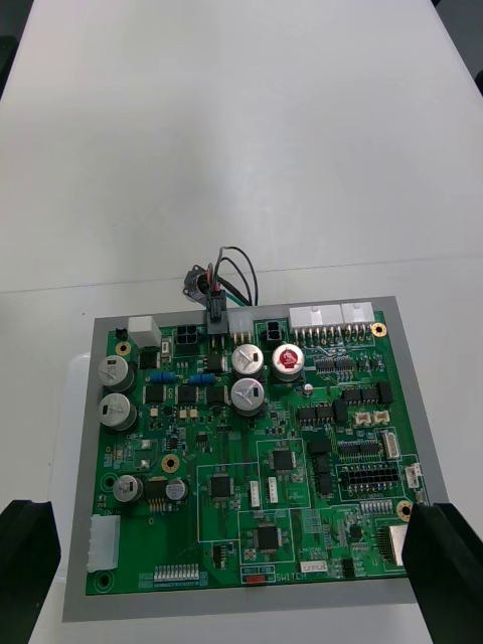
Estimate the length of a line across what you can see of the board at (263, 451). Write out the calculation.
True span ~ 17.3 cm
Endpoints: (98, 460), (414, 443)
Span in the image = sqrt((414 - 98)**2 + (460 - 443)**2) = 316 px
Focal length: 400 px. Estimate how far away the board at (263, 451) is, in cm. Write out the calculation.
Depth = focal length * true span / span in the image = 400 * 17.3 / 316 = 21.9 cm
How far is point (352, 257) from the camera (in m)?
0.436
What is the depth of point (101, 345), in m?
0.248
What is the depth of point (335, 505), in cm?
20.1
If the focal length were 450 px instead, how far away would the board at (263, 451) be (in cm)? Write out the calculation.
Depth = focal length * true span / span in the image = 450 * 17.3 / 316 = 24.6 cm
